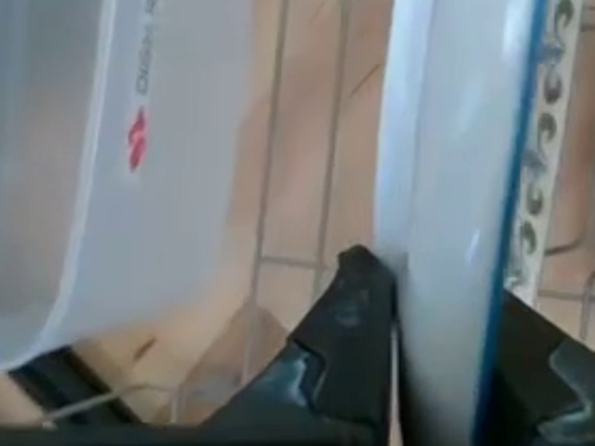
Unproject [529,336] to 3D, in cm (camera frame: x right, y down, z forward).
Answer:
(2.5, 1.2, 7.4)

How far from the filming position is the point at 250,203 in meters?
0.30

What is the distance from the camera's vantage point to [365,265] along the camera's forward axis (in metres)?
0.10

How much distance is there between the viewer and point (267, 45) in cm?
29.6

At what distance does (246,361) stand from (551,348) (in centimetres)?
23.7

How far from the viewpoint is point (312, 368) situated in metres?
0.07

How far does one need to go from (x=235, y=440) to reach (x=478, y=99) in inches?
1.83

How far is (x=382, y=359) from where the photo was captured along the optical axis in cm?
7.2

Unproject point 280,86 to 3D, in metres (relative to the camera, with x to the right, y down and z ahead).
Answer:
(-0.007, -0.059, 0.295)

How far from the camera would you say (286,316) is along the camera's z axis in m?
0.29

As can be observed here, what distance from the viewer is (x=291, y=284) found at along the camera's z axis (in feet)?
0.97

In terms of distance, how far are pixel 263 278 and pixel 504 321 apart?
223 millimetres

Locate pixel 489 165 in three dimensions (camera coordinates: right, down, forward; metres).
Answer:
(0.020, -0.006, 0.070)

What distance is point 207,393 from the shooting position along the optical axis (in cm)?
30.2

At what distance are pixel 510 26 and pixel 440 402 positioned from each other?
0.134 ft

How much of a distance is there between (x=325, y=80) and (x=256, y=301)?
9.8cm

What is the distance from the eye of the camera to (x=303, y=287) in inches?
11.57
